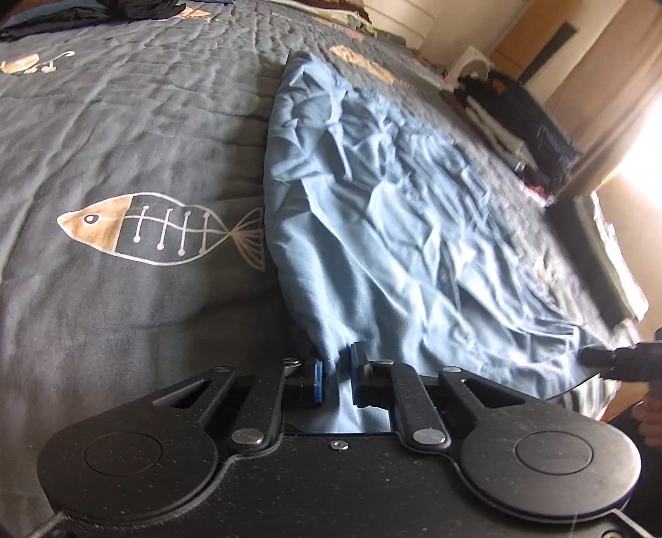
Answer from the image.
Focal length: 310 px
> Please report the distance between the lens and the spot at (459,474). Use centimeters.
approximately 4.8 centimeters
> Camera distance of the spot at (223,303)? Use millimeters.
approximately 157 millimeters
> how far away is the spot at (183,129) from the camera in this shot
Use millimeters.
approximately 218 millimeters
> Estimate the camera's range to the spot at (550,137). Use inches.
approximately 24.4 inches
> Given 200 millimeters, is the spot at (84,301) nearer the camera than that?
yep
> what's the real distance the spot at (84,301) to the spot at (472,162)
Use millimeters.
approximately 621 millimeters
